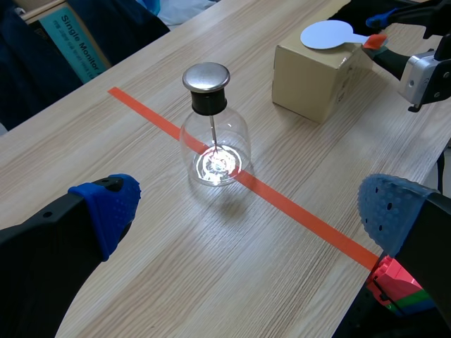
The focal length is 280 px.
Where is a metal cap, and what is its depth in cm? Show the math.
Position in the image: (204, 77)
Endpoints: (182, 81), (229, 74)
Apparent span = √((229 - 182)² + (81 - 74)²) = 48 px
Actual span ≈ 4.8 cm
Distance = focal length × actual span / apparent span = 280 × 4.8 / 48 = 28.0 cm
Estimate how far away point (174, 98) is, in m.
0.502
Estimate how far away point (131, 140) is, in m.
0.455
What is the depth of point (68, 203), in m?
0.079
